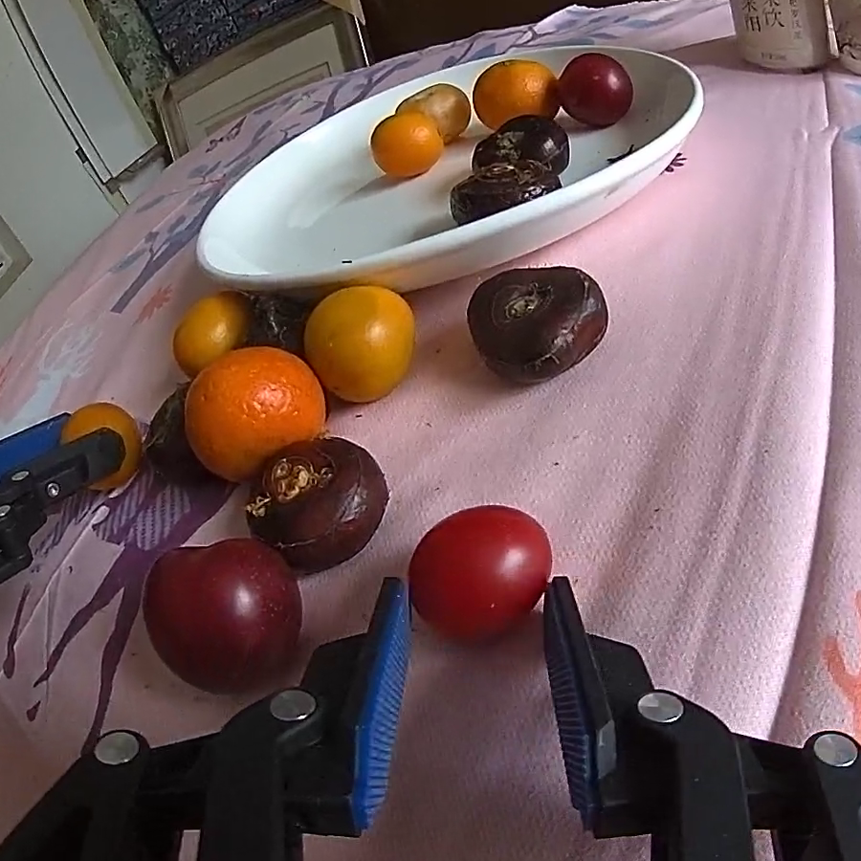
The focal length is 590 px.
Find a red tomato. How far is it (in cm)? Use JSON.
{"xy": [479, 573], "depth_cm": 11.6}
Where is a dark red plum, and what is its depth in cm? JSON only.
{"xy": [223, 612], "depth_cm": 12.2}
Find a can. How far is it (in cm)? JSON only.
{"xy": [772, 1], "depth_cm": 24.3}
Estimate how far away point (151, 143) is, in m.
1.274
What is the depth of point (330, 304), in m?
0.180
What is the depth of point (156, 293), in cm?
33.6
